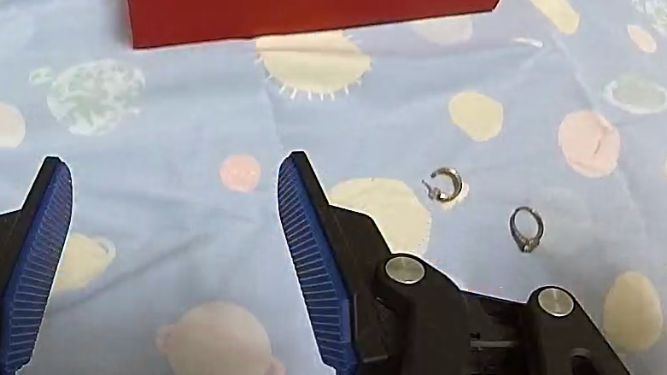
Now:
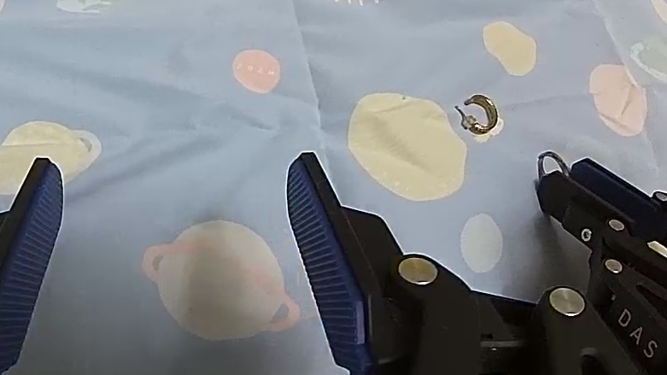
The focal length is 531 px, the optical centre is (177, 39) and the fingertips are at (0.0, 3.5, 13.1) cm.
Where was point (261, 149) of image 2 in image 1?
[248, 240]
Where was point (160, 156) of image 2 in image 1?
[164, 254]
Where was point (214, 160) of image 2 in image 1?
[209, 253]
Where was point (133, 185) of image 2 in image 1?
[144, 279]
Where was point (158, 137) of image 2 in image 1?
[161, 238]
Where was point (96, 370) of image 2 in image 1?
out of view
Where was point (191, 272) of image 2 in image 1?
[194, 344]
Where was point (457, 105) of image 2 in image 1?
[424, 179]
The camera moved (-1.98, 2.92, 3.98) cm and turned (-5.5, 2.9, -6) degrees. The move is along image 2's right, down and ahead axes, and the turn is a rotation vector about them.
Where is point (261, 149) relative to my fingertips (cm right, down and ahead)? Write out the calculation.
Same point in image 1: (248, 240)
Lens distortion: small
With the camera's turn undone = (248, 240) rotated by (5.5, -2.9, 6) degrees = (201, 188)
Parallax in x = 201 - 261 = -60 px
Pixels from centre = 201 - 177 = 24 px
Depth = (focal length · move right - pixels from centre · move ahead) / parallax = (531 · (-1.98) - 24 · 3.98) / (-60) = (-1051.38 - 95.52) / (-60) = -1146.9 / (-60) = 19.1 cm
Right of the camera = (x - centre x) · depth / focal length = (261 - 177) · 19.1 / 531 = 3.0 cm
Down from the camera = (y - centre y) · depth / focal length = (149 - 39) · 19.1 / 531 = 4.0 cm
From the fingertips = (right, down, depth) - fingertips = (3.0, 4.0, 19.1) - (0.0, 3.5, 13.1) = (3.0, 0.5, 6.0) cm
Would closing now pinch that exact spot? no
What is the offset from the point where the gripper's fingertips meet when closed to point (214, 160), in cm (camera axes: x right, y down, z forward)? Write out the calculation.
Same point in image 1: (209, 253)
Lens distortion: small
With the camera's turn undone = (209, 253) rotated by (5.5, -2.9, 6) degrees = (162, 196)
Parallax in x = 162 - 214 = -52 px
Pixels from centre = 162 - 177 = -15 px
Depth = (focal length · move right - pixels from centre · move ahead) / parallax = (531 · (-1.98) - (-15) · 3.98) / (-52) = (-1051.38 - (-59.7)) / (-52) = -991.68 / (-52) = 19.1 cm
Right of the camera = (x - centre x) · depth / focal length = (214 - 177) · 19.1 / 531 = 1.3 cm
Down from the camera = (y - centre y) · depth / focal length = (160 - 39) · 19.1 / 531 = 4.4 cm
From the fingertips = (right, down, depth) - fingertips = (1.3, 4.4, 19.1) - (0.0, 3.5, 13.1) = (1.3, 0.9, 6.0) cm
Would closing now pinch that exact spot? no
